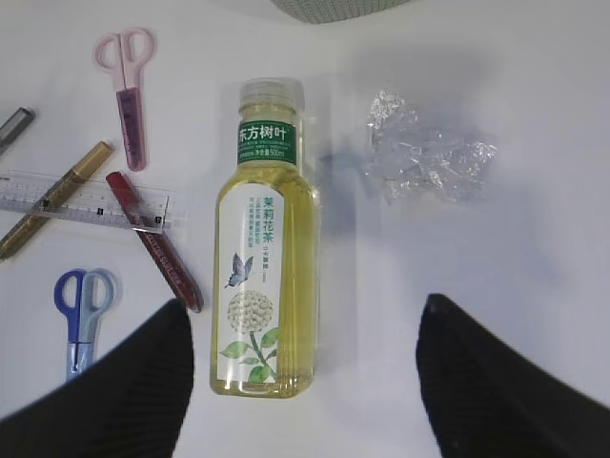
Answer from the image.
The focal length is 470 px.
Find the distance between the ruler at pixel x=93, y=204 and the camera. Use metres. About 0.38 metres
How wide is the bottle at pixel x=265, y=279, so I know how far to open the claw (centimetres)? About 7 centimetres
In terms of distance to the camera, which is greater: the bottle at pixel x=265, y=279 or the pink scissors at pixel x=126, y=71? The pink scissors
